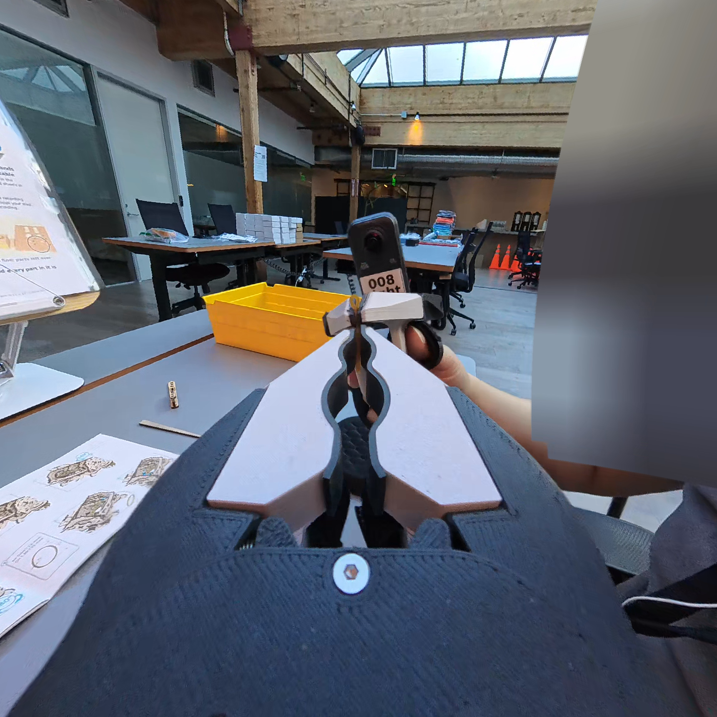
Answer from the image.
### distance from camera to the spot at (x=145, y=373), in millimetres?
540 mm

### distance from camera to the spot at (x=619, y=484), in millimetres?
338 mm

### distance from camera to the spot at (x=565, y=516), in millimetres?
62 mm

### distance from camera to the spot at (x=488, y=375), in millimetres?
2424 mm

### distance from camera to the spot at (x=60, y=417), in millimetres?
414 mm

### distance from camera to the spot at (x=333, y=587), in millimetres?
49 mm

